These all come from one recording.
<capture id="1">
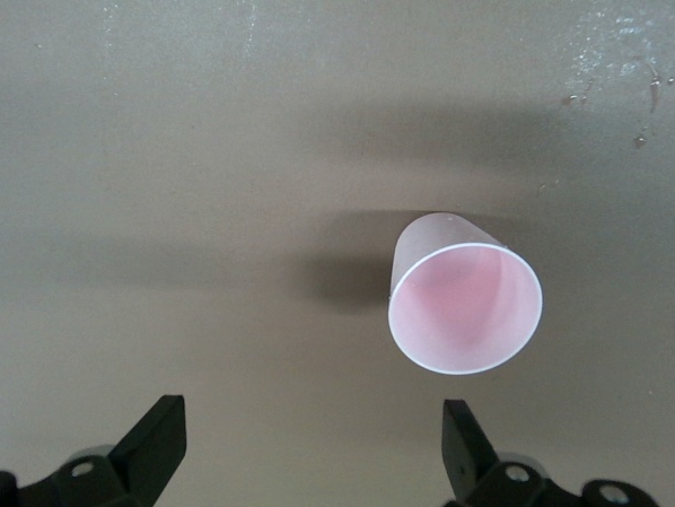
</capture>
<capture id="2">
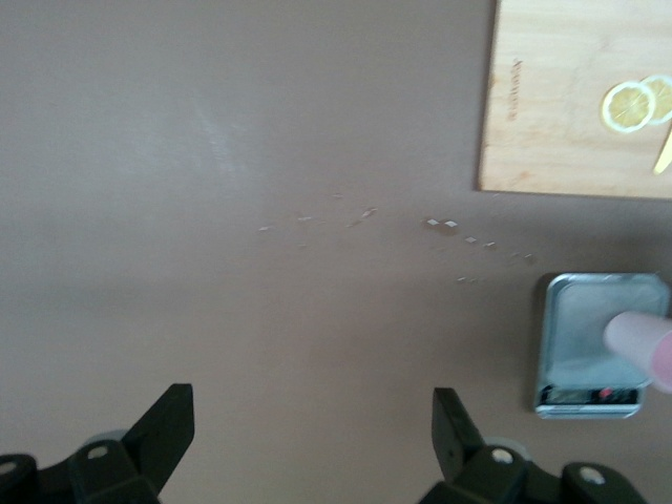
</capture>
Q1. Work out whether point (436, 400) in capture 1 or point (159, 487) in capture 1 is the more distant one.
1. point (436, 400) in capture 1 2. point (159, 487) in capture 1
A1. 1

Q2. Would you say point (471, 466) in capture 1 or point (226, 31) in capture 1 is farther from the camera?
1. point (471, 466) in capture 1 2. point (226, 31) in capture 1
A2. 2

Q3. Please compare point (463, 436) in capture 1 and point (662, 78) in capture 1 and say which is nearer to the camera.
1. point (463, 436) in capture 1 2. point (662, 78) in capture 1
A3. 1

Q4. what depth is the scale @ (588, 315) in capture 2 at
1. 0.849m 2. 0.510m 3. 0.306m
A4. 2

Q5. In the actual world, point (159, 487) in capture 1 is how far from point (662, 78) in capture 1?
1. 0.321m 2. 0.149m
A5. 1

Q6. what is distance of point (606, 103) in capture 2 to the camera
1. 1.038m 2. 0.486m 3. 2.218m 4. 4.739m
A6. 2

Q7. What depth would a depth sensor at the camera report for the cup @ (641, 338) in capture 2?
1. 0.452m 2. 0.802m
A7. 1

